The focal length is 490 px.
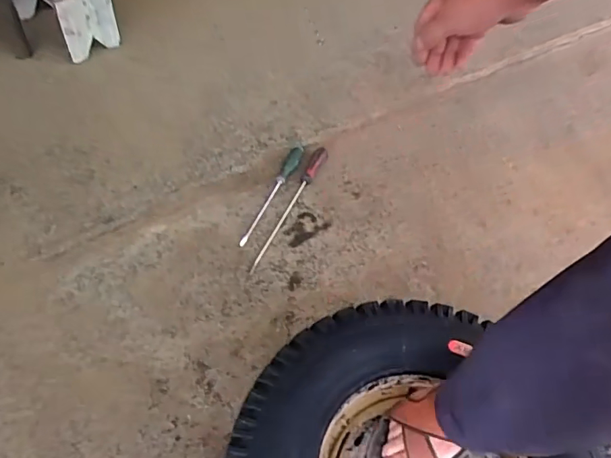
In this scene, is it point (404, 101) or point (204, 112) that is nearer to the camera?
point (204, 112)

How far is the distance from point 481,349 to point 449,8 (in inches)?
14.79

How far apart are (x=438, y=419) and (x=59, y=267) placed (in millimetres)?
781

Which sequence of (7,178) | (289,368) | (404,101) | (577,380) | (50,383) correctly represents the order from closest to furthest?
(577,380), (289,368), (50,383), (7,178), (404,101)

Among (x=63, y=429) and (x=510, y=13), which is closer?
(x=510, y=13)

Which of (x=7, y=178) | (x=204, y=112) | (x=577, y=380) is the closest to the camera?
(x=577, y=380)

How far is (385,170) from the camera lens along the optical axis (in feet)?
4.064

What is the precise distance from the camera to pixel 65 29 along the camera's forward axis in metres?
1.271

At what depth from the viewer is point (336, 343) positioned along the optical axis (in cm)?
75.8

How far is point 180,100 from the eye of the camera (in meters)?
1.241

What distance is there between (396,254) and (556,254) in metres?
0.358

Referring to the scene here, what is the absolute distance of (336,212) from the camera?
1135mm

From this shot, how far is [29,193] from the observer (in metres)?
1.069

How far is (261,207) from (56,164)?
0.476m

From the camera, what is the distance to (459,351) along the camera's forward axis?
75.1cm

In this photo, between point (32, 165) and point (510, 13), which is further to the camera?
point (32, 165)

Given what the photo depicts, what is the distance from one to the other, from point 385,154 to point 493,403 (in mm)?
829

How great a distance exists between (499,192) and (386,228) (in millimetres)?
328

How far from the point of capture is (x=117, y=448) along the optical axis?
780mm

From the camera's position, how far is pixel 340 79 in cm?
142.4

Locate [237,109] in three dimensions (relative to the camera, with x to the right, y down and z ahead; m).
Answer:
(-0.177, -0.313, 1.280)

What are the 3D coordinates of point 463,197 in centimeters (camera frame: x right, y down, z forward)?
(39.0, -7.9, 120.7)

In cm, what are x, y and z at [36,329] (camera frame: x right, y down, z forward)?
(-50.0, 18.7, 90.8)
